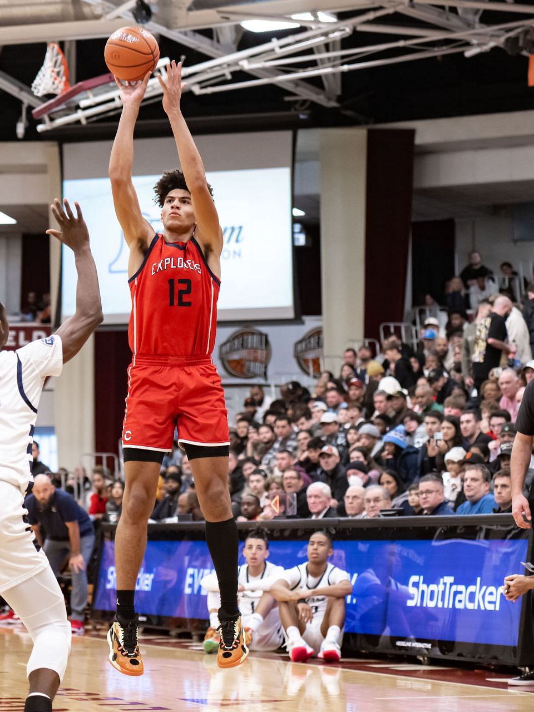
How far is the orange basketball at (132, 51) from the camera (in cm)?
587.5
